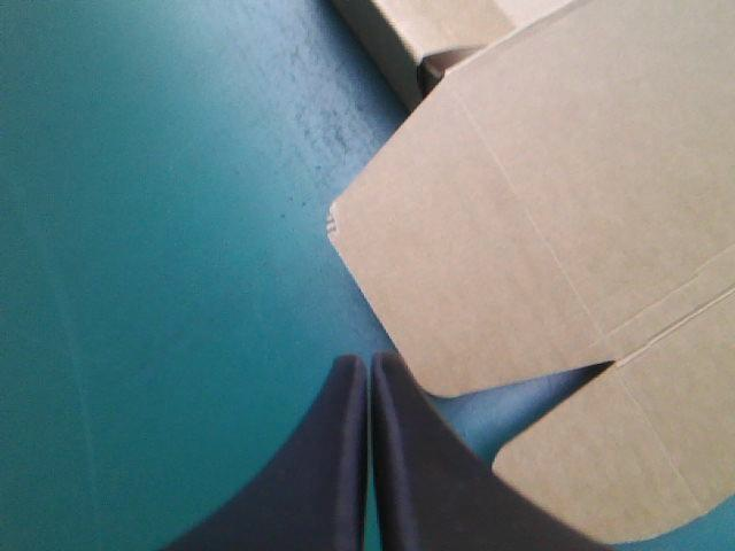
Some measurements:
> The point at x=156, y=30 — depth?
Roughly 42.8 cm from the viewpoint.
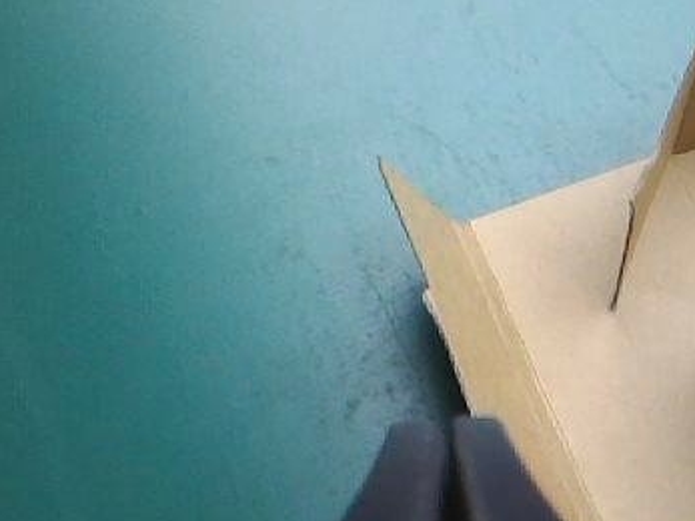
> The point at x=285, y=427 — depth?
Roughly 42.8 cm from the viewpoint.
